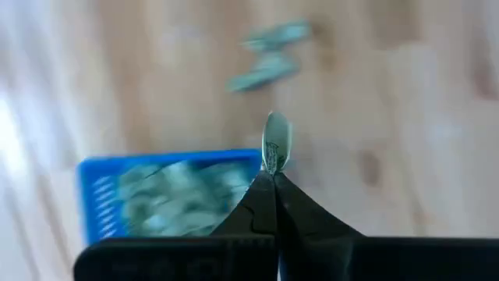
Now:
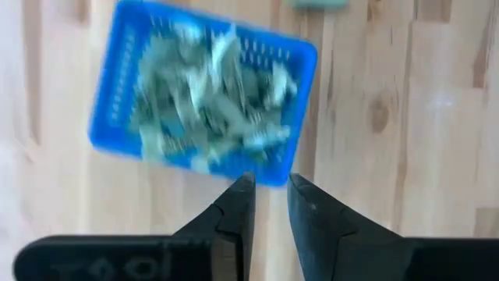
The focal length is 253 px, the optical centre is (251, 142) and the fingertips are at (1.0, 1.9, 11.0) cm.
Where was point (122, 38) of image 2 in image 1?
[92, 184]
